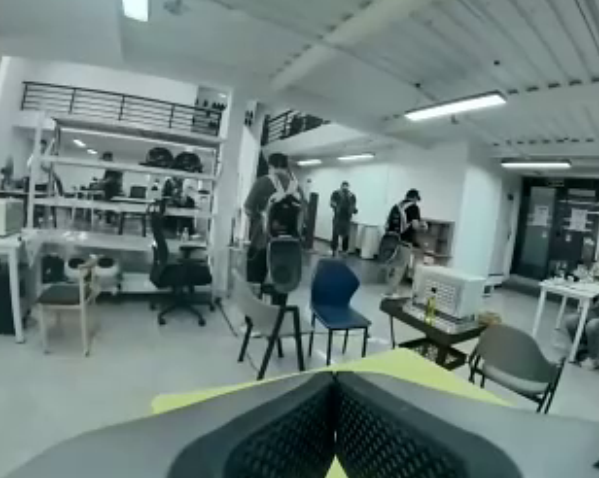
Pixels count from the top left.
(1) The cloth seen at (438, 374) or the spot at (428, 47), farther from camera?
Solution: spot at (428, 47)
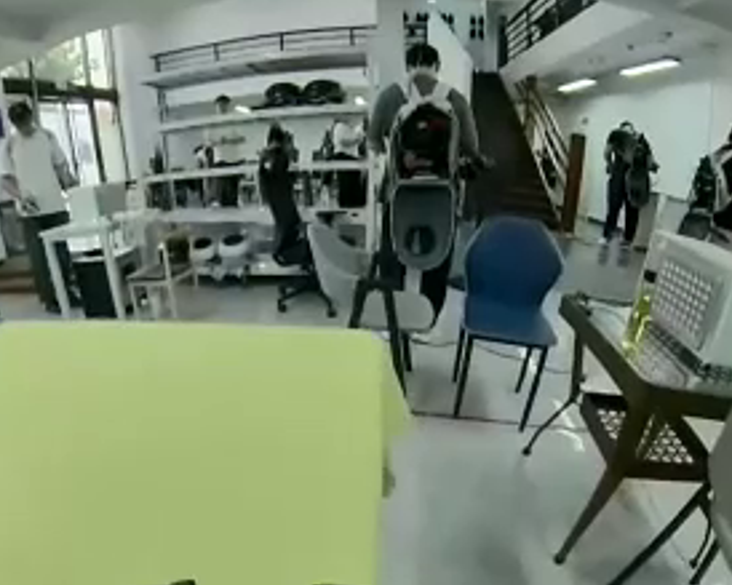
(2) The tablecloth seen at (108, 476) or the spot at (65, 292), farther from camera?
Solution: spot at (65, 292)
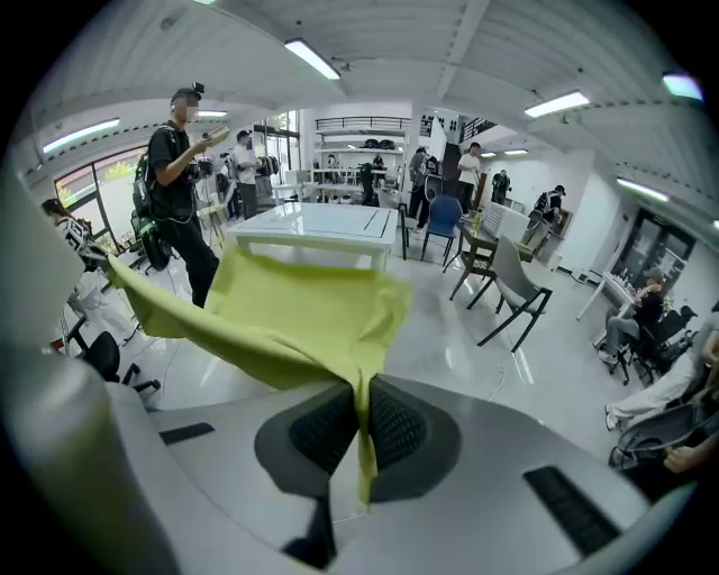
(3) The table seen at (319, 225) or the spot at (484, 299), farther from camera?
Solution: spot at (484, 299)
